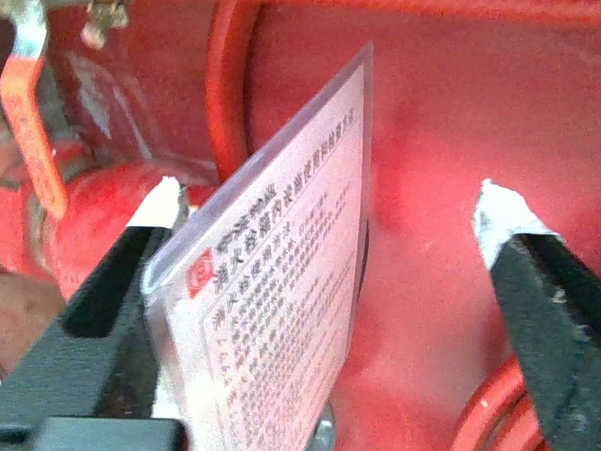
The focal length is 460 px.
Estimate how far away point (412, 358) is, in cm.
33.7
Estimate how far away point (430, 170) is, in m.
0.242
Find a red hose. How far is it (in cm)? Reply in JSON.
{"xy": [236, 11], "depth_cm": 21.7}
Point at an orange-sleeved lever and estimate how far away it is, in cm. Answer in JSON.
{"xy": [23, 68], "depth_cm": 17.8}
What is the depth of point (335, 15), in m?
0.219
